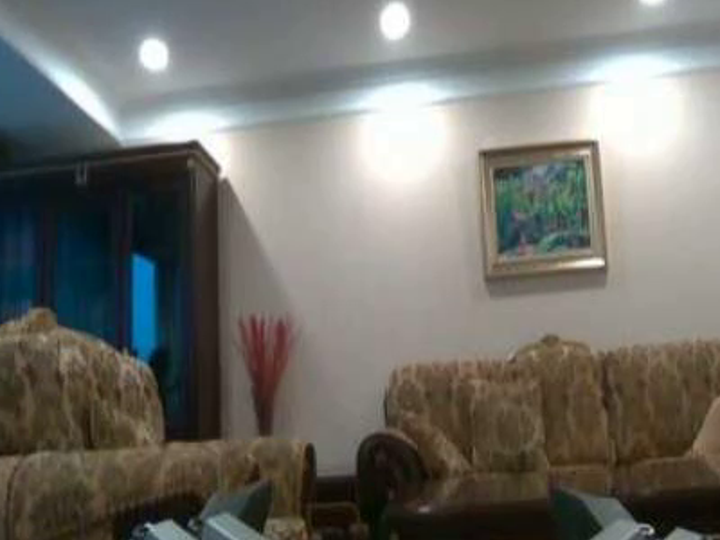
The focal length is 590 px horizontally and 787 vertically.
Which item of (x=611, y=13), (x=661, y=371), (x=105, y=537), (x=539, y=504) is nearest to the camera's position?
(x=105, y=537)

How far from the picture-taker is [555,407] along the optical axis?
334.2cm

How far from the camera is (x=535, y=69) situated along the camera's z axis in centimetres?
399.1

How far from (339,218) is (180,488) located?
269.6 centimetres

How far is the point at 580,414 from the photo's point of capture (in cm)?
330.3

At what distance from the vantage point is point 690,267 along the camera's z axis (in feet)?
12.002

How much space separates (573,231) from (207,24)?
2.504 metres

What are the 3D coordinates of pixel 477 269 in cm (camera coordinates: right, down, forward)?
(78.5, -0.7, 384.3)

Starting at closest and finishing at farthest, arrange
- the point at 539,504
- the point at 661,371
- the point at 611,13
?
1. the point at 539,504
2. the point at 661,371
3. the point at 611,13

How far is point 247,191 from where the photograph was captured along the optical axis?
4.144 metres

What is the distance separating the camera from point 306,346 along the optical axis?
3914 millimetres

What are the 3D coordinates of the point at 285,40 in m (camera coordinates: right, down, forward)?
(-0.472, -1.103, 3.809)

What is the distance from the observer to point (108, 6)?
3422 mm

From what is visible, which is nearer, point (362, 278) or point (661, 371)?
point (661, 371)

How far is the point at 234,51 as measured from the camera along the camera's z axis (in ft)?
12.750

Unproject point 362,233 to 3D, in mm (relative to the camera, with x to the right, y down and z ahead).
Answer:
(25, -190, 3985)

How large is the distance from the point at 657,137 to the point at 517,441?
6.159 ft

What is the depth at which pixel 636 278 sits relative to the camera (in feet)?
12.118

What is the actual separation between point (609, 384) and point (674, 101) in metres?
1.564

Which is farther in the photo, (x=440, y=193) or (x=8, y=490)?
(x=440, y=193)

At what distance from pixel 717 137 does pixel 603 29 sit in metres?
0.915

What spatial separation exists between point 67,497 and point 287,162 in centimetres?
286.3

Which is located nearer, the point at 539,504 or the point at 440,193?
the point at 539,504
